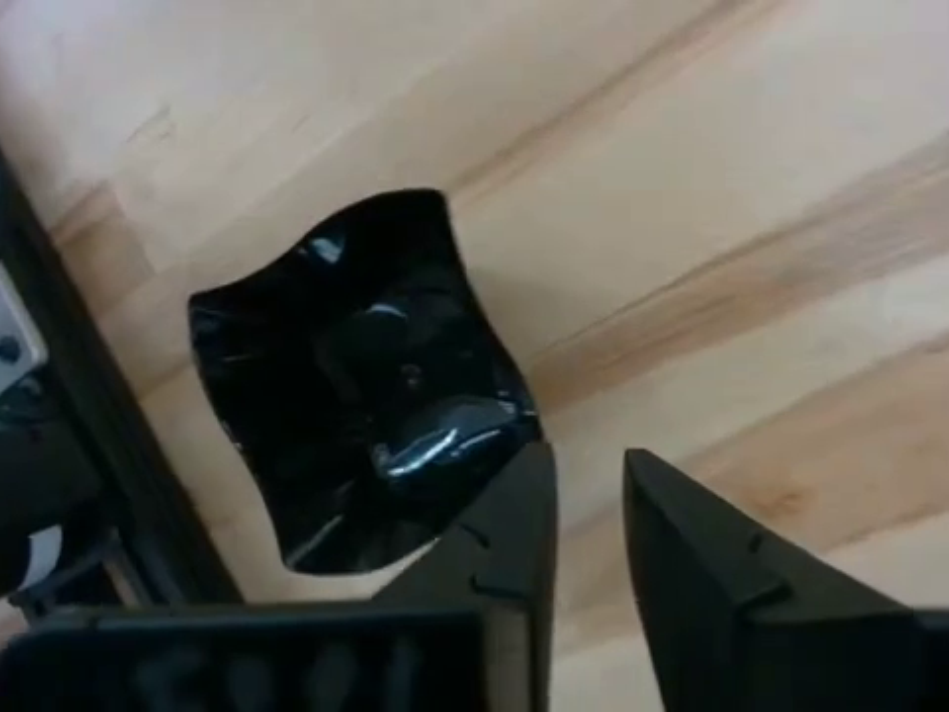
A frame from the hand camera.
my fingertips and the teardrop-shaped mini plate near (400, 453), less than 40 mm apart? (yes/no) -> No
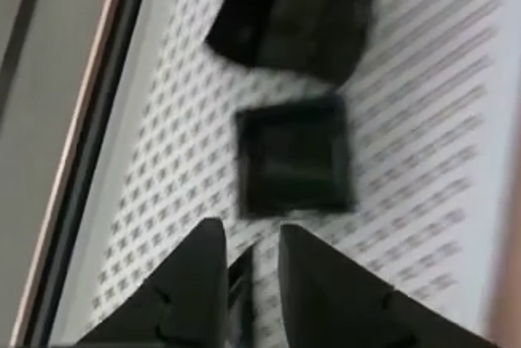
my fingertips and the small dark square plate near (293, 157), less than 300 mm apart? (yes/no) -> Yes
